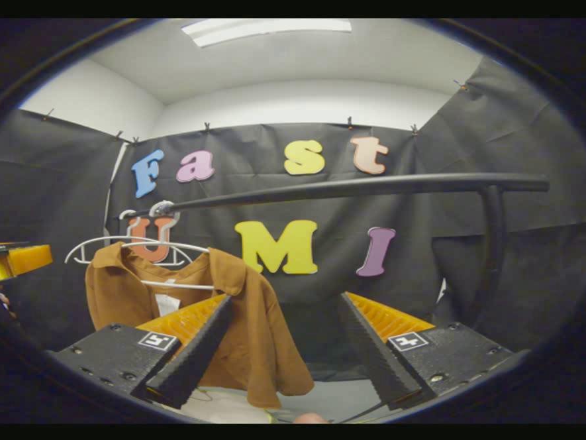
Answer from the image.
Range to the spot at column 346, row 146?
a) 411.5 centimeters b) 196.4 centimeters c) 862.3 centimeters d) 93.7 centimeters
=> d
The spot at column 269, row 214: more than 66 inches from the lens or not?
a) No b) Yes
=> a
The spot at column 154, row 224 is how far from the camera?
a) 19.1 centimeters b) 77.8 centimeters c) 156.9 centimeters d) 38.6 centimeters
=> b
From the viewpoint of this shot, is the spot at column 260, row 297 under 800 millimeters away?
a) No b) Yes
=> b
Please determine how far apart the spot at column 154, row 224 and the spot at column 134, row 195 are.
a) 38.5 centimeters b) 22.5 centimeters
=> b
